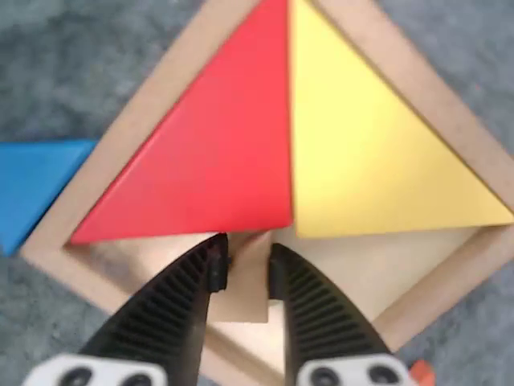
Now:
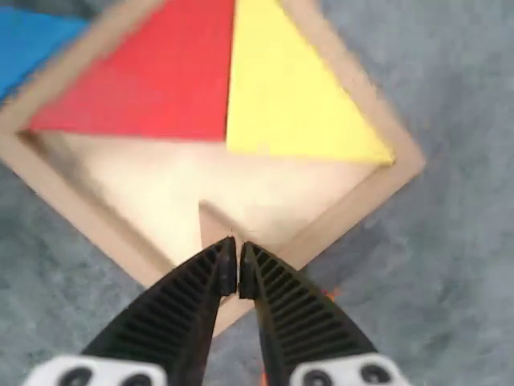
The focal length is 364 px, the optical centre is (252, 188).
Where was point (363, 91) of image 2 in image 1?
[451, 125]
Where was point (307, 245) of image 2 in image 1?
[407, 320]
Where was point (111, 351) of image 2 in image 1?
on the gripper
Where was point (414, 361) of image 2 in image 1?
out of view
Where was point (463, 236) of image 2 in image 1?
out of view
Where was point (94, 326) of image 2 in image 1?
out of view
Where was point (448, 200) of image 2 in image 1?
out of view
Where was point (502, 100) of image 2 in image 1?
out of view
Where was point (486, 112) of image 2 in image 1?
out of view
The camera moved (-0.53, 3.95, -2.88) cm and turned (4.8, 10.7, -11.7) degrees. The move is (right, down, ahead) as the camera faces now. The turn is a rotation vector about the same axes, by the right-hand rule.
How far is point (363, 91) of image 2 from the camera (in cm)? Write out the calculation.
In image 1: (451, 125)
Lens distortion: small
Corrected for the turn = (451, 125) rotated by (-4.8, -10.7, 11.7) degrees = (374, 191)
Shift in y = 191 - 91 = 100 px
Pixels from centre = 191 - 188 = 3 px
Depth = (focal length * move down - pixels from centre * move ahead) / shift = (364 * 3.95 - 3 * (-2.88)) / 100 = (1437.8 - (-8.64)) / 100 = 1446.44 / 100 = 14.5 cm
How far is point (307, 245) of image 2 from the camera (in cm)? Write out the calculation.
In image 1: (407, 320)
Lens distortion: small
Corrected for the turn = (407, 320) rotated by (-4.8, -10.7, 11.7) degrees = (305, 369)
Shift in y = 369 - 245 = 124 px
Pixels from centre = 369 - 188 = 181 px
Depth = (focal length * move down - pixels from centre * move ahead) / shift = (364 * 3.95 - 181 * (-2.88)) / 124 = (1437.8 - (-521.28)) / 124 = 1959.08 / 124 = 15.8 cm
